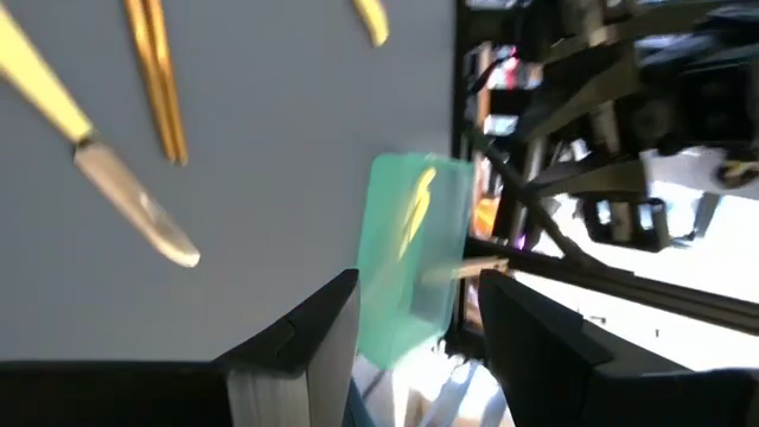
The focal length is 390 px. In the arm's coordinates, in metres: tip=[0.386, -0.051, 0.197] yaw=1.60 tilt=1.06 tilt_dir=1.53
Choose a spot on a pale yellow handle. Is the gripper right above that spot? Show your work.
Pale yellow handle: at (25, 69)
Where the gripper would land: (68, 180)
Offset right in the picture ≈ -0.003 m
Offset up in the picture ≈ 0.055 m
Picture right, in the arm's axes = (cos(yaw), sin(yaw)) = (cos(1.60), sin(1.60)) = (-0.029, 1.000)
Picture up, in the arm's axes = (-sin(yaw), cos(yaw)) = (-1.000, -0.029)
Move = offset right × picture right + offset up × picture up = -0.003 × (-0.029, 1.000) + 0.055 × (-1.000, -0.029) = (-0.055, -0.005) m
New position = tip + move = (0.386, -0.051) + (-0.055, -0.005) = (0.331, -0.056) m
Length of the move = √((-0.055)² + (-0.005)²) = 0.055 m
Lined up (within 0.02 m)? 0.055 ≥ 0.02, so no
